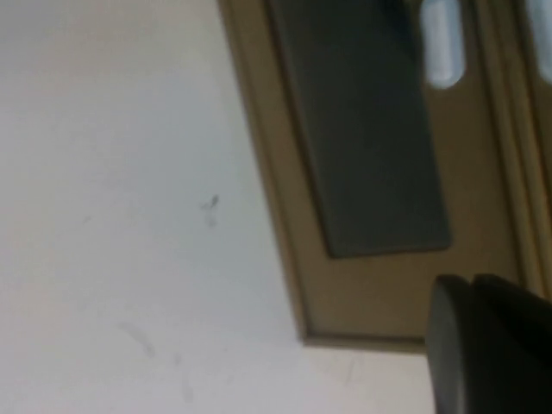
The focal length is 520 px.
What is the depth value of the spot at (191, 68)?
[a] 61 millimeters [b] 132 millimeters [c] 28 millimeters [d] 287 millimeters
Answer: d
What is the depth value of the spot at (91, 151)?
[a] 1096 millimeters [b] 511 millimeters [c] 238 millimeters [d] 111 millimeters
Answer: c
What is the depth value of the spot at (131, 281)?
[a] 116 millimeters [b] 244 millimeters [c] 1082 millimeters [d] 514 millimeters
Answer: b
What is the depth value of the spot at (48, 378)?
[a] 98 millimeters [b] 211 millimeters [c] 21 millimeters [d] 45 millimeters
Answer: b
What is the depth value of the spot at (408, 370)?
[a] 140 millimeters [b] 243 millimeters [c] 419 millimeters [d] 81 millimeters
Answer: c
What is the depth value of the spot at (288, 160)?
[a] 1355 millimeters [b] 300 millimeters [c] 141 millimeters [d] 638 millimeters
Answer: b
